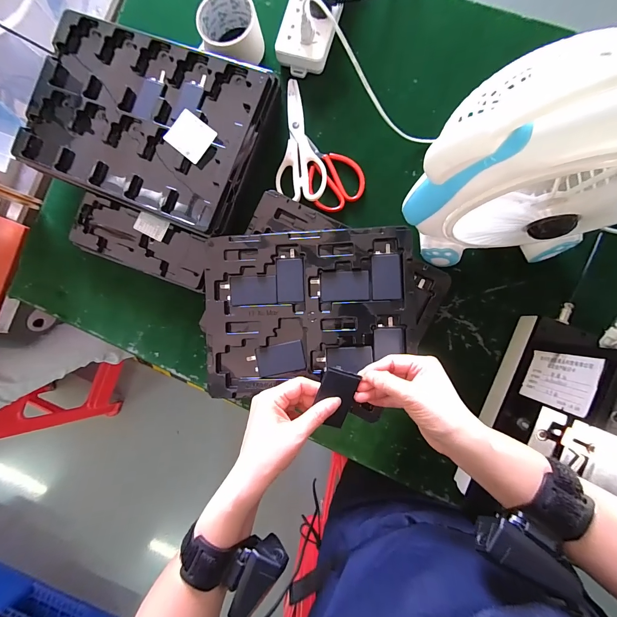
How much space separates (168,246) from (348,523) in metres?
0.49

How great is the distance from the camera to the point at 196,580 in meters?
0.27

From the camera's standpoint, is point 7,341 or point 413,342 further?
point 7,341

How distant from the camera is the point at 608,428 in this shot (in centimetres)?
24.6

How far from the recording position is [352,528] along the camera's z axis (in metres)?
0.42

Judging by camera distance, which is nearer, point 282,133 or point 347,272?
point 347,272

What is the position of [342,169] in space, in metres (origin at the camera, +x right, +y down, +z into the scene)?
(0.051, -0.210, 0.467)

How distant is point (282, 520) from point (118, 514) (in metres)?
0.80

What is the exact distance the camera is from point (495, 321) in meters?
0.44

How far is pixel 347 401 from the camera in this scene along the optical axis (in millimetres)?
334

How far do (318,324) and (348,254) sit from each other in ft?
0.33

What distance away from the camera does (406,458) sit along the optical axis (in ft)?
1.46

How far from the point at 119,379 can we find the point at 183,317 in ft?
3.44

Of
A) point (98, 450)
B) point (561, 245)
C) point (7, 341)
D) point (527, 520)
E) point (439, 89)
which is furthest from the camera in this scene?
point (98, 450)

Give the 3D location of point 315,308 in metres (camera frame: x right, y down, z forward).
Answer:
(0.009, 0.000, 0.411)

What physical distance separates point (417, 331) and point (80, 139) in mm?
560

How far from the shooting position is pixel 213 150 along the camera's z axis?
418 mm

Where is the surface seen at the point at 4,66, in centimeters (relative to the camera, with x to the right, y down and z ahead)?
(-65.2, -51.8, 66.0)

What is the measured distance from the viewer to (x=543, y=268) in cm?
42.9

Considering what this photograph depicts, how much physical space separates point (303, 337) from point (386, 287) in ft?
0.42

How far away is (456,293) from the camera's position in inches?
17.84

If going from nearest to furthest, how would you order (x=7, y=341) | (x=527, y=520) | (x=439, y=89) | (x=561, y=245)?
(x=527, y=520), (x=561, y=245), (x=439, y=89), (x=7, y=341)

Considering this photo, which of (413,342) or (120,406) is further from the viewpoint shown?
(120,406)
